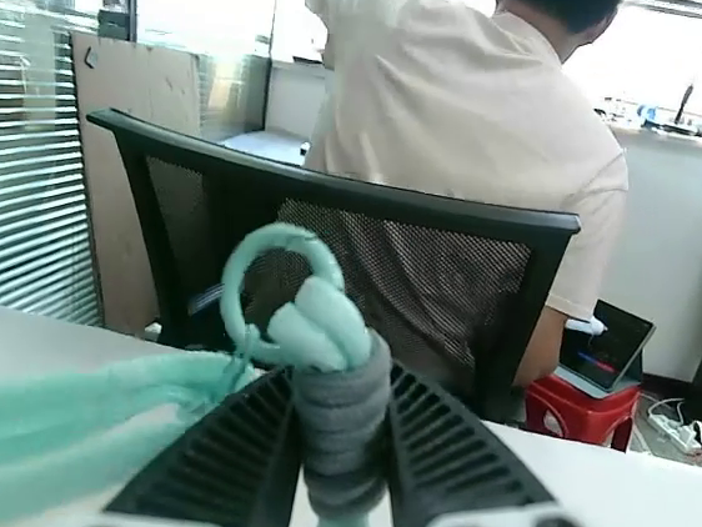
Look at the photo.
How far is it from the spot at pixel 662,85 over to the spot at pixel 678,161? I need it in m. Return JSON.
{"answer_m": 0.29}
In this picture, how far from the camera is the spot at pixel 419,60? I need it in m. Return JSON.
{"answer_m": 0.64}
I need to know: is the spot at pixel 682,146 nearer the camera than the spot at pixel 528,121 is? Return JSON.
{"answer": false}
Of the spot at pixel 662,85 and the spot at pixel 214,433, which has the smaller depth? Return JSON.
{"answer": "spot at pixel 214,433"}
Quick one: depth of the spot at pixel 678,161? I need it in m. Return JSON.
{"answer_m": 2.00}
For this image, determine the depth of the spot at pixel 700,179. I need it in m. Return JSON.
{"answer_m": 2.00}
Report the point-to-point distance between the spot at pixel 682,146 and the spot at pixel 528,121. I need it in m. Return JSON.
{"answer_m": 1.72}
